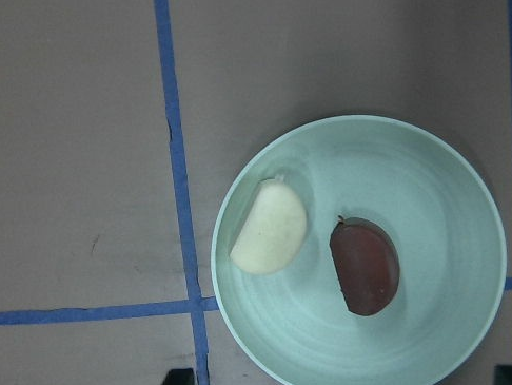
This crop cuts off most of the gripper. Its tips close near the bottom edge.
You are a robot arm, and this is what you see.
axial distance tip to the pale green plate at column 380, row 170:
7.5 in
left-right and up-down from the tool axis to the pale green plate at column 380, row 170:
right by 1.7 in; up by 2.4 in
